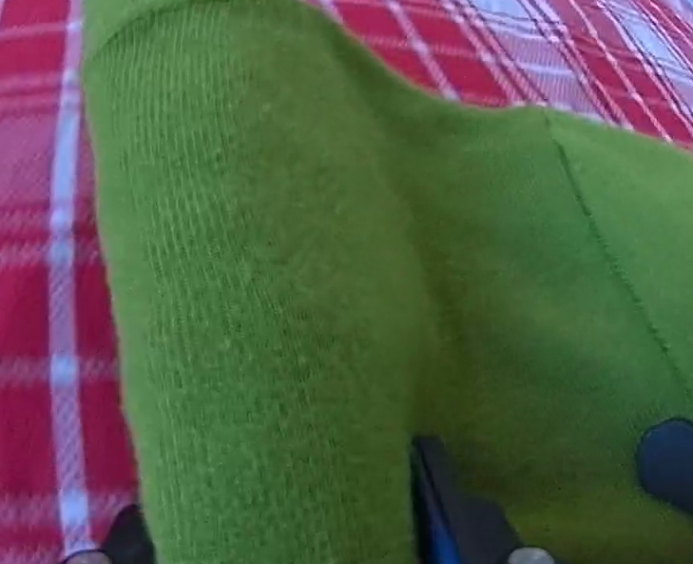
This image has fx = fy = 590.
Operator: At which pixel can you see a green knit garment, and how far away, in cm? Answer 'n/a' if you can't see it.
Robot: (323, 323), 9 centimetres
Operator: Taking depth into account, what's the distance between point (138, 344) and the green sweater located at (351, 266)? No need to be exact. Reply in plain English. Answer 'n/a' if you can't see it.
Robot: About 4 centimetres, straight-line.
